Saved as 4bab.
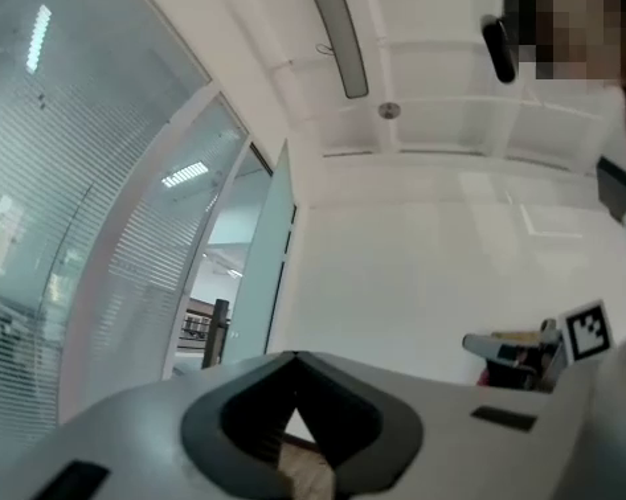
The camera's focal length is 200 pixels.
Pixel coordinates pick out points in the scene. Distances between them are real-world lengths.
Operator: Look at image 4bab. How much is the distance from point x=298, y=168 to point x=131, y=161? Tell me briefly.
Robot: They're about 1.66 m apart.
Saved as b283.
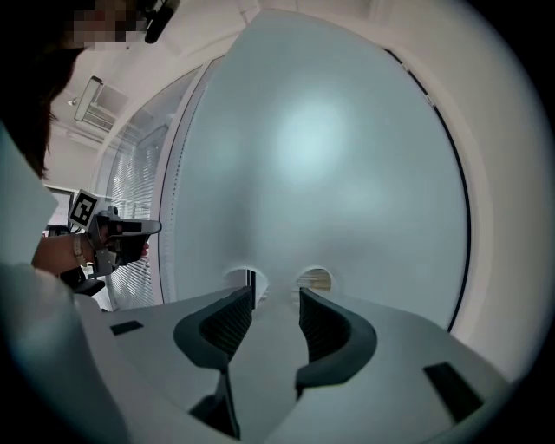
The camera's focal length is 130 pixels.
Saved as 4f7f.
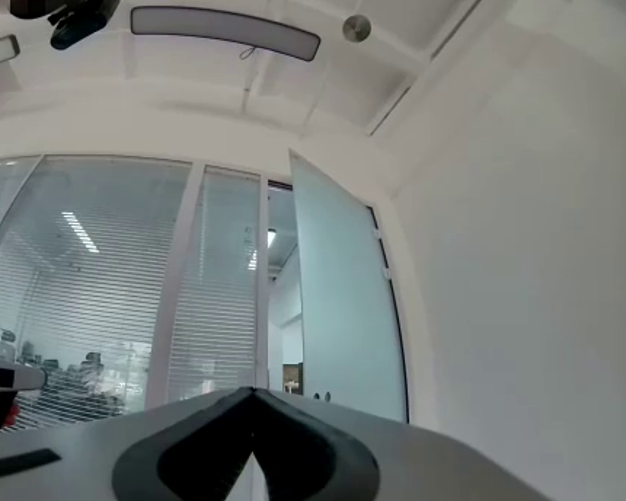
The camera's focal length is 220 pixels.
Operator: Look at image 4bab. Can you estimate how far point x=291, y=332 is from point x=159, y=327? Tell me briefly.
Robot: 1.23 m
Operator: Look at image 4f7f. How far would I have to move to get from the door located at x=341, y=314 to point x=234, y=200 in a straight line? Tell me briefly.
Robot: Around 0.88 m, point to point.
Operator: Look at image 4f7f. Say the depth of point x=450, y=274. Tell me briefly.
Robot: It's roughly 1.38 m from the lens.
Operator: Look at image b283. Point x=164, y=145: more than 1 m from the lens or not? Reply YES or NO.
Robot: NO
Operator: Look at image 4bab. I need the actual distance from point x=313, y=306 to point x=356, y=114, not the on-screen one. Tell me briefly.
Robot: Close to 2.39 m.
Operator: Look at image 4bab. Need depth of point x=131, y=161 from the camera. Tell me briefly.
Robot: Somewhere near 0.60 m.
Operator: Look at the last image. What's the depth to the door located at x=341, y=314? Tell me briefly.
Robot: That's 0.96 m.
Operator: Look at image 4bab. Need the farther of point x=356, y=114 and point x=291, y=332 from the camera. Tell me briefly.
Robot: My answer is point x=356, y=114.
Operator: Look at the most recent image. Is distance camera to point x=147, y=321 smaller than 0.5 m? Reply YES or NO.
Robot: NO
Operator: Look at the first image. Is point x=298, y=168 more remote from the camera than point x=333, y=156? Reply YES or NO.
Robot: NO
